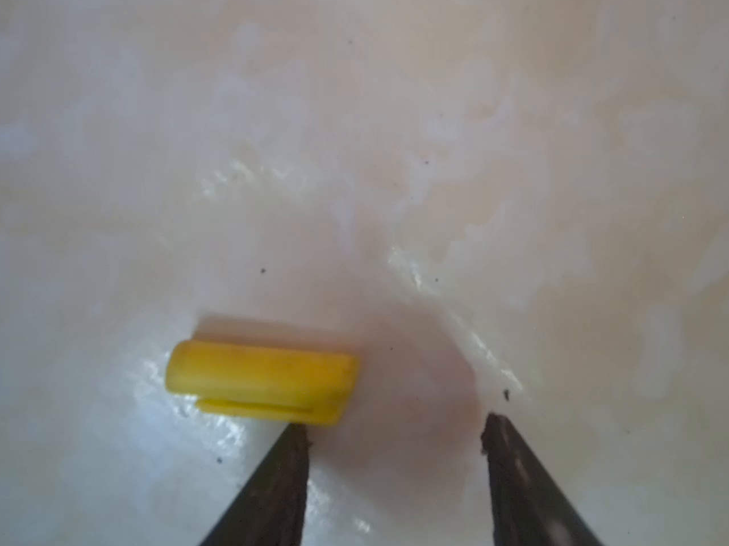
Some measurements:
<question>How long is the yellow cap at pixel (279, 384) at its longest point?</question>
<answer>I'd put the yellow cap at pixel (279, 384) at 0.043 m.</answer>
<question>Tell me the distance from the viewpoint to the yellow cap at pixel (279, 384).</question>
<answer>It's roughly 0.088 m from the lens.</answer>
